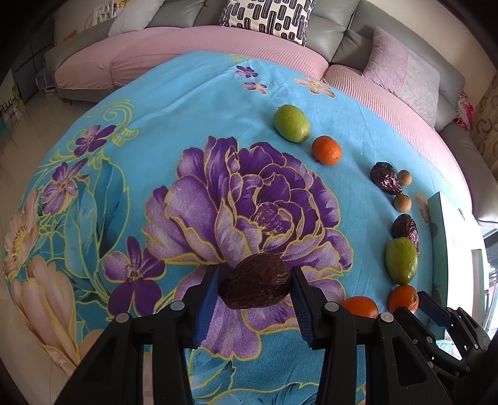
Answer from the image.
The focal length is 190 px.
Stretching a string straight from the camera to each, which of the orange near <326, 149> or the dark brown wrinkled date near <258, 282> needs less string? Format: JSON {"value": "the dark brown wrinkled date"}
If the photo were rotated 180 degrees, which side would the orange near <326, 149> end up on, left or right? Format: JSON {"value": "left"}
